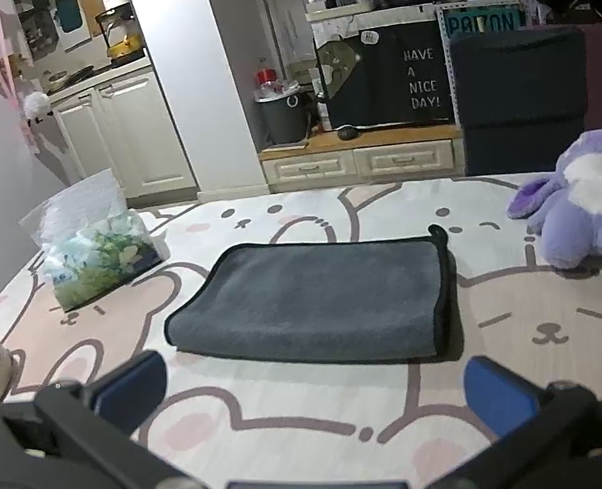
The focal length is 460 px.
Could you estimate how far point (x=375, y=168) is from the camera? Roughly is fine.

220 cm.

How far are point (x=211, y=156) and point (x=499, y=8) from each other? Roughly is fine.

162 cm.

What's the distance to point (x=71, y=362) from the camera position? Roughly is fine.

51 cm.

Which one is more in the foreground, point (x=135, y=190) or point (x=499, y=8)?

Point (x=499, y=8).

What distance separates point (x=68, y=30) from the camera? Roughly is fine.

267 cm.

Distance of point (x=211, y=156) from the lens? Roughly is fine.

243 cm.

